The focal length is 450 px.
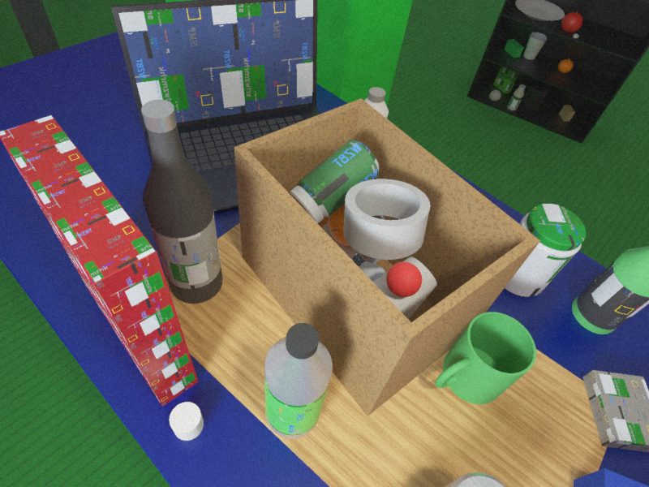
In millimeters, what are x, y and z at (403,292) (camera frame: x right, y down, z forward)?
(87, 54, 488)

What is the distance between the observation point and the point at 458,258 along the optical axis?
582 millimetres

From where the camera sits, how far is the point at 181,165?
47.4 centimetres

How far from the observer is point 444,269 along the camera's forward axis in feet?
2.015

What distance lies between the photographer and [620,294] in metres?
0.611

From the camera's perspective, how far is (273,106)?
90.9 centimetres

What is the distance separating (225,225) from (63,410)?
862 millimetres

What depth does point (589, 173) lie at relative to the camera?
6.784ft

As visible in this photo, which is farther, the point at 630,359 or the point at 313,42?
the point at 313,42

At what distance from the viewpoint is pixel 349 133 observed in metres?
0.633

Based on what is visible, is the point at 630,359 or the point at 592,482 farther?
the point at 630,359

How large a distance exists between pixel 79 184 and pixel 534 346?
1.715 feet

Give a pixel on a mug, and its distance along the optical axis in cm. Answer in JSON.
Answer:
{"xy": [496, 351], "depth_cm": 61.4}

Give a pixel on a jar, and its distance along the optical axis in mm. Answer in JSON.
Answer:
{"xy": [551, 250], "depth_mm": 617}

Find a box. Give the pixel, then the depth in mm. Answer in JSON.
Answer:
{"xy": [620, 409], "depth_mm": 576}

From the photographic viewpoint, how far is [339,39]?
1.193 metres

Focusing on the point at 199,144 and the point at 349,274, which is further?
the point at 199,144

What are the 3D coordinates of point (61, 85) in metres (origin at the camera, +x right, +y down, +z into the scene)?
(-0.545, -0.326, 0.922)

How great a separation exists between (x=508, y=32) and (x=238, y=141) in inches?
79.53

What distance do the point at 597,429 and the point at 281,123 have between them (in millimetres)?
727
